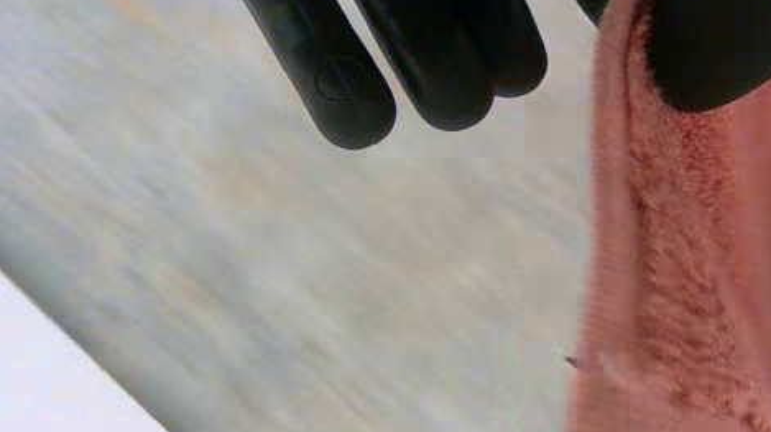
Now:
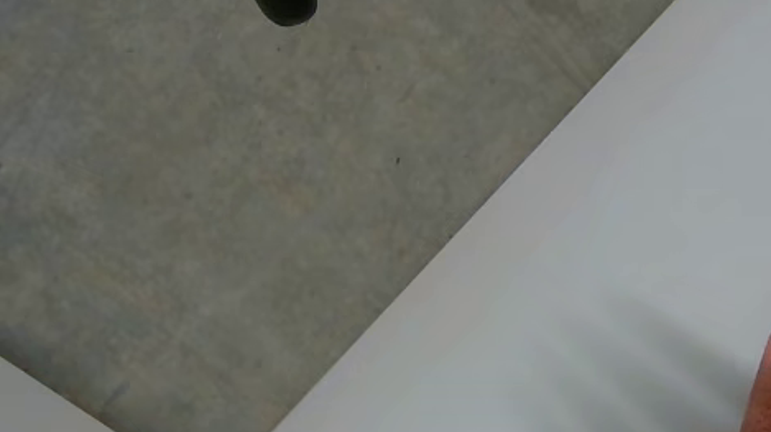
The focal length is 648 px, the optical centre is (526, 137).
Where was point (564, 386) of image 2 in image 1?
out of view
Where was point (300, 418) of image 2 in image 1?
out of view
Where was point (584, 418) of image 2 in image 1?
out of view
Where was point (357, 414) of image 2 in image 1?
out of view
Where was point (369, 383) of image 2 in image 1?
out of view
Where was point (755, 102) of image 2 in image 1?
out of view
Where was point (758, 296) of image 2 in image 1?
out of view
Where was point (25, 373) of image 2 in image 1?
out of view
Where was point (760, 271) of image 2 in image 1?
out of view
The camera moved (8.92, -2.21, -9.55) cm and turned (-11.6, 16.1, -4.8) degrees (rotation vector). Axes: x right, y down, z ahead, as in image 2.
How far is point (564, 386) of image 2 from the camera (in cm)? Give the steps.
In image 1: out of view, so can't triangulate
Depth ≈ 37.2 cm
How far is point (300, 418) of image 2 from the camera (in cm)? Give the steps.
In image 1: out of view, so can't triangulate
Depth ≈ 61.9 cm
